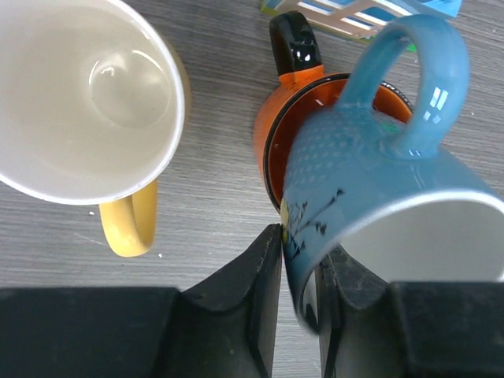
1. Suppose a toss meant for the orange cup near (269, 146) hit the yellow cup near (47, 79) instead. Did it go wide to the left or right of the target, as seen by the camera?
Left.
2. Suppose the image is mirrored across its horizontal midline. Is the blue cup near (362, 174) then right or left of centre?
Right.
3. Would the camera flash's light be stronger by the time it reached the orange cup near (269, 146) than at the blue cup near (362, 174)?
No.
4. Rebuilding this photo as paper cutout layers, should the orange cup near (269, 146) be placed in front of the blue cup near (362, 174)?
No.
